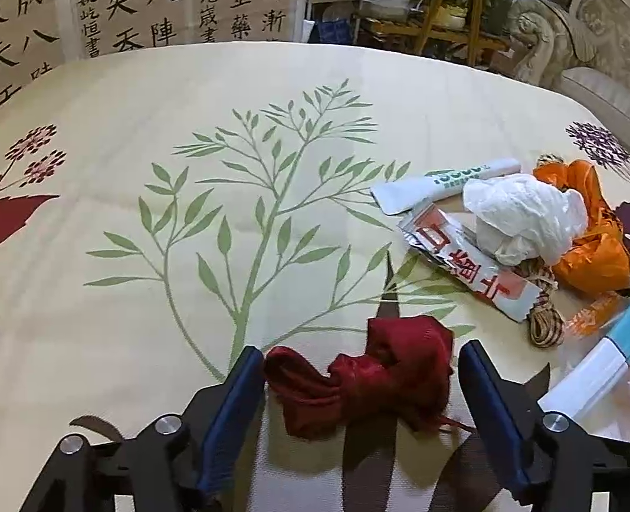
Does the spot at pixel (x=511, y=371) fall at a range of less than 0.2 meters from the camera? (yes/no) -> yes
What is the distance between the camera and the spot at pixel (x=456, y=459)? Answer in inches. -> about 4.2 inches
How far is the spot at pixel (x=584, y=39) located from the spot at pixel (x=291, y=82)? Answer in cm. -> about 182.9 centimeters
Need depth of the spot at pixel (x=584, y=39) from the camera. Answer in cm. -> about 116.7 centimeters
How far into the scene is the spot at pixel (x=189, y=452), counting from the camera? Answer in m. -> about 0.070 meters
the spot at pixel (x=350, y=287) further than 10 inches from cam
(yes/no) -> no
